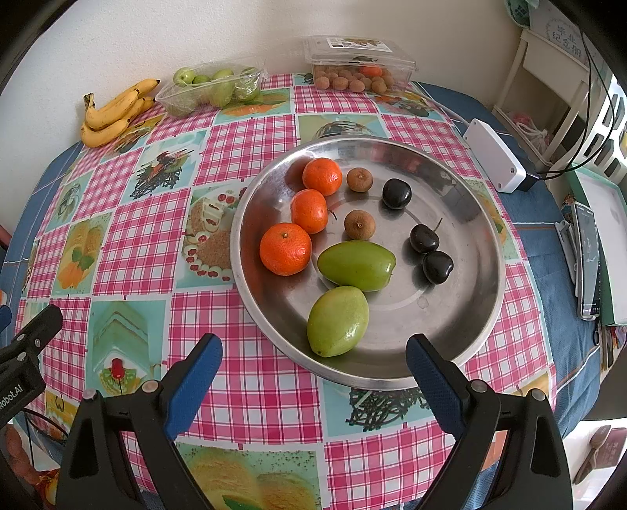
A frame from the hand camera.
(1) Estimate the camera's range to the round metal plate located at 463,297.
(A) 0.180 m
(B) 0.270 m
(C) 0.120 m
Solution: A
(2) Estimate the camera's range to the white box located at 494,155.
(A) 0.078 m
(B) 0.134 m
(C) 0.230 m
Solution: C
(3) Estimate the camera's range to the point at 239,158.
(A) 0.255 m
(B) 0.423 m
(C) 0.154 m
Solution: A
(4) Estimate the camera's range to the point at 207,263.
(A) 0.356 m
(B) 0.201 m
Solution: B
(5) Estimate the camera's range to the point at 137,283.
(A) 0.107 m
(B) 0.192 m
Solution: B
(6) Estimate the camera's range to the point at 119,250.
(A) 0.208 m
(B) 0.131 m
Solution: A
